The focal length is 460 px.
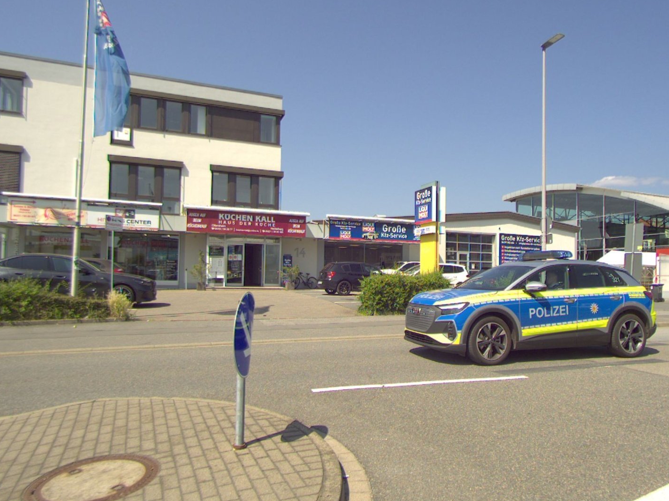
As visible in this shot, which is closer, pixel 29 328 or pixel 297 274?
pixel 29 328

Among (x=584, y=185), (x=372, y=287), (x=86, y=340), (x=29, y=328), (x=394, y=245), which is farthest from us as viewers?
(x=584, y=185)

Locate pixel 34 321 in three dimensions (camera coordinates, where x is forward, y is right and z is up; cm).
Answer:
(1048, -661, -151)

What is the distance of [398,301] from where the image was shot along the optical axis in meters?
13.7

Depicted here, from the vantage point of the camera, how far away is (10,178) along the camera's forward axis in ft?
82.0

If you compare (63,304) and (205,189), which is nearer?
(63,304)

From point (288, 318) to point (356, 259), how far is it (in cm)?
2423

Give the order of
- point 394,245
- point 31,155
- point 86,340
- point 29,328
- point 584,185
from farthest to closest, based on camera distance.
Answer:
point 584,185
point 394,245
point 31,155
point 29,328
point 86,340

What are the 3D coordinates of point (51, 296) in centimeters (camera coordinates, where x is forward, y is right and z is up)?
(1093, -651, -102)

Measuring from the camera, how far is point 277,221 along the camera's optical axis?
79.8 feet

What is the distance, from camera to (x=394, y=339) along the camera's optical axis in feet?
31.8

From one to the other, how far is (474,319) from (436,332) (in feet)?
2.28

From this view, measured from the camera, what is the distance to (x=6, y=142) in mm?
22770

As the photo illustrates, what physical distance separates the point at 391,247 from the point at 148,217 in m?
17.7

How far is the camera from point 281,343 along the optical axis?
9.08m

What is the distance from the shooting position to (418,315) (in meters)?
7.67

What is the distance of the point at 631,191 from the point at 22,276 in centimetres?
4250

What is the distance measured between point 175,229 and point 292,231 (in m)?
5.86

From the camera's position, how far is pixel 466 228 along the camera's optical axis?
31040 millimetres

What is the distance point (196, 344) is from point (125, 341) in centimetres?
142

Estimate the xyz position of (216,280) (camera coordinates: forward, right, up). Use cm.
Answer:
(2465, -621, -151)

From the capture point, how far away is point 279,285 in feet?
81.4

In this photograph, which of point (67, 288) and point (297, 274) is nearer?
point (67, 288)
